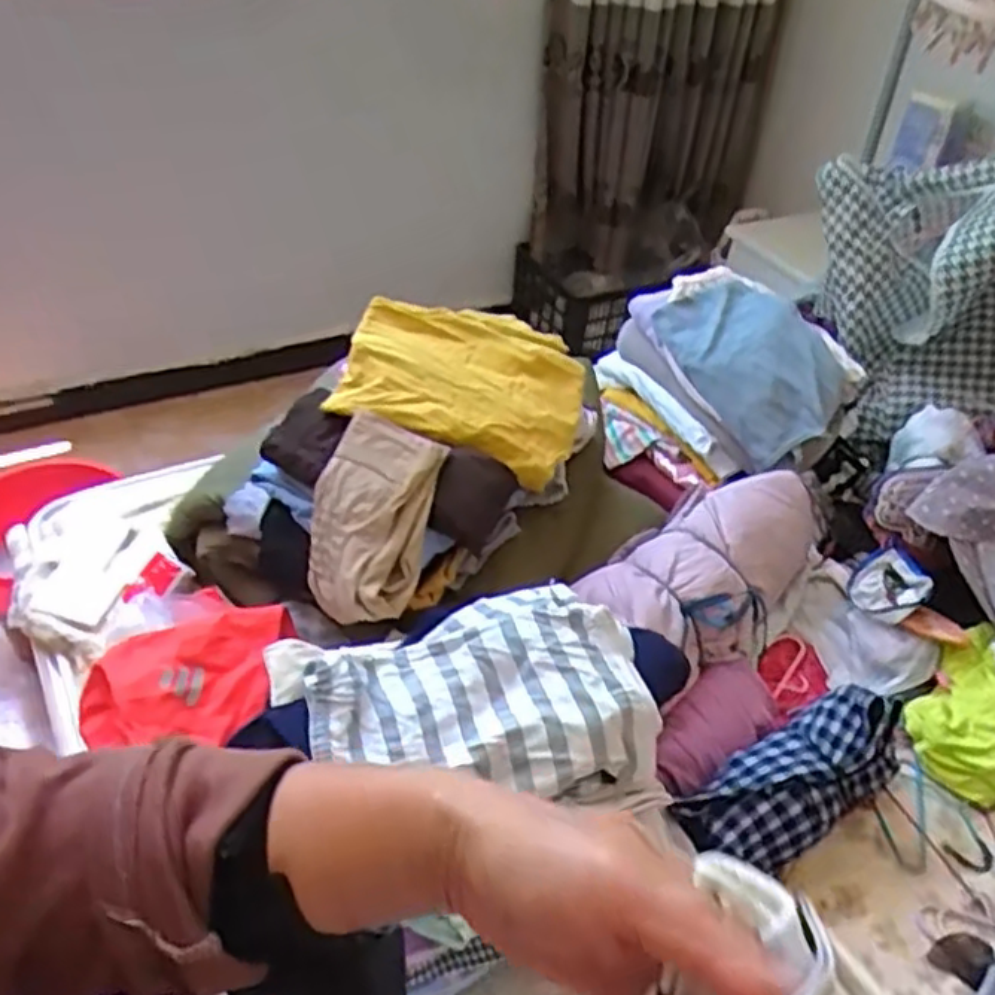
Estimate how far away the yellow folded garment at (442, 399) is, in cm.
107.2
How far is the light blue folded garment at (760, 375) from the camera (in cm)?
130.2
